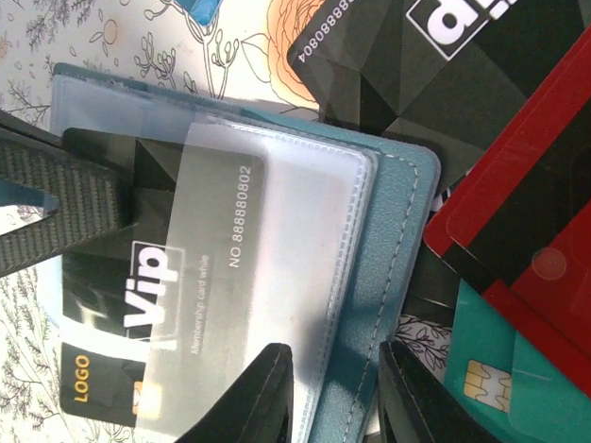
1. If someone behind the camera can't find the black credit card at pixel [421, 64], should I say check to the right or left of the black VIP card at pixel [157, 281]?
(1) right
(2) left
(1) right
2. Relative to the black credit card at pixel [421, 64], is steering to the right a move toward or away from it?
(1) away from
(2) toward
(2) toward
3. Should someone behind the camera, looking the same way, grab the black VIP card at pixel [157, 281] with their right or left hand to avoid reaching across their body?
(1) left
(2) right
(1) left
